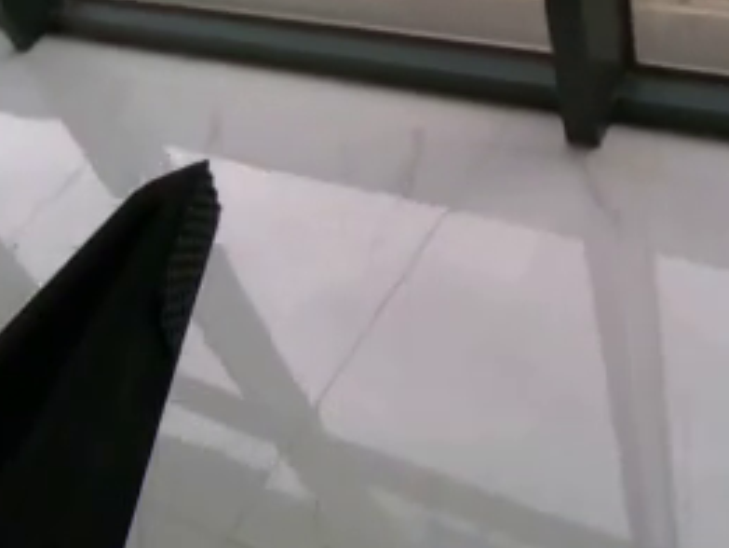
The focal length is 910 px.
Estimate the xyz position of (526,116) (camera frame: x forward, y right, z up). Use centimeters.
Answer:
(145.6, 26.1, 25.5)

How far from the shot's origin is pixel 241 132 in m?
1.634

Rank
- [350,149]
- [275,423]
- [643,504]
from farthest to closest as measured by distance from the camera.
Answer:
[350,149]
[275,423]
[643,504]

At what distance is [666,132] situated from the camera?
1.349 m

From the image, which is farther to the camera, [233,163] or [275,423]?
[233,163]

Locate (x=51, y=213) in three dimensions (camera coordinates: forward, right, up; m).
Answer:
(1.641, -0.534, 0.105)

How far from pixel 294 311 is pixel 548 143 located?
0.469 meters

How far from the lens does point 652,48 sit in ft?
4.752

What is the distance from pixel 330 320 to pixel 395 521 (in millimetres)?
325

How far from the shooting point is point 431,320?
1.280m

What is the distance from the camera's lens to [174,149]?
5.427 feet

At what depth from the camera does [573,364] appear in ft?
3.835

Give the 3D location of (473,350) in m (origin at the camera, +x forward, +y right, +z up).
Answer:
(1.227, 0.145, -0.105)

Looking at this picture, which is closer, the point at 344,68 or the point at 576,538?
the point at 576,538

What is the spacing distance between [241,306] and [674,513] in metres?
0.691

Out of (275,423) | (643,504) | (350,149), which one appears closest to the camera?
(643,504)

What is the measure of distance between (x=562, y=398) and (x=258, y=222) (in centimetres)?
59.6

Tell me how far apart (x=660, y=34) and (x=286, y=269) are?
712 mm

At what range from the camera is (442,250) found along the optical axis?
134.5 cm

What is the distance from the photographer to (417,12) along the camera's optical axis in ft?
5.403

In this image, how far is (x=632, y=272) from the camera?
122.2 cm

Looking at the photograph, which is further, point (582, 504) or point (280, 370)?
point (280, 370)

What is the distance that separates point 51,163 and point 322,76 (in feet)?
1.695
